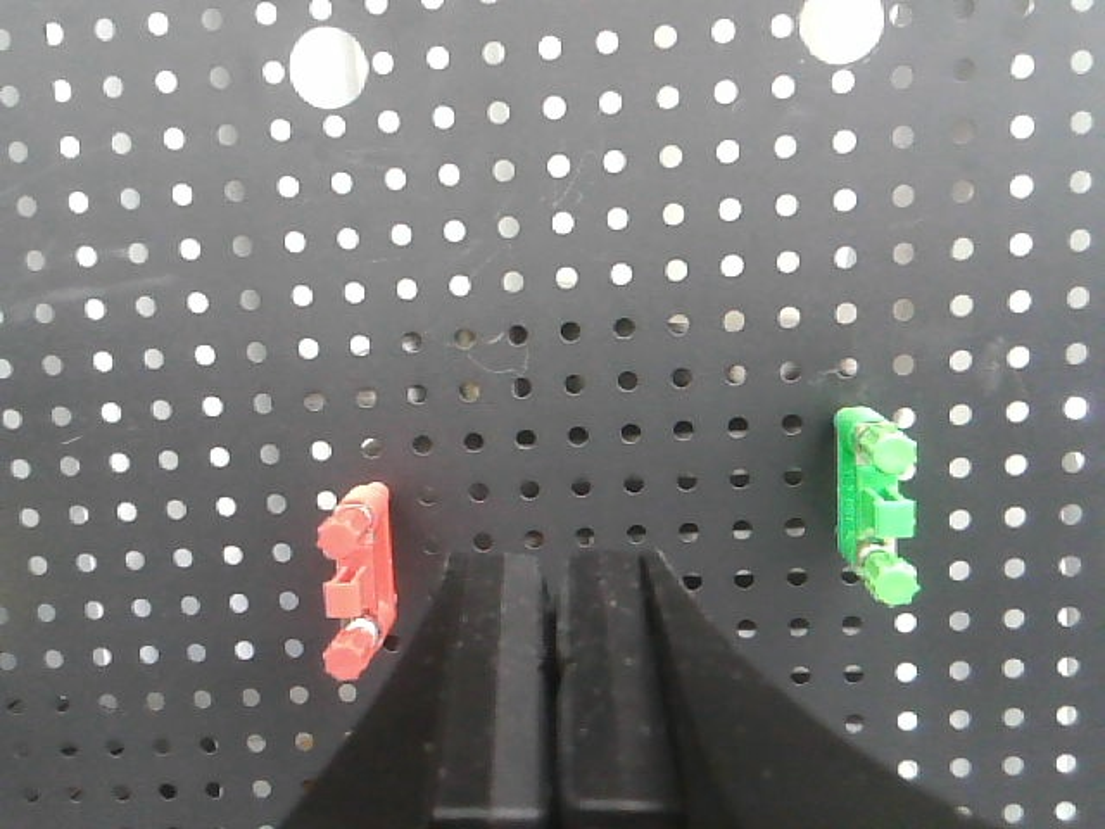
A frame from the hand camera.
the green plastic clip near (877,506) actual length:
0.053 metres
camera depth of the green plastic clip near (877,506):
0.231 metres
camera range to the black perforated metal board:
0.257 metres
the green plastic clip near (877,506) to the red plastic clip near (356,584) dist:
0.143 metres
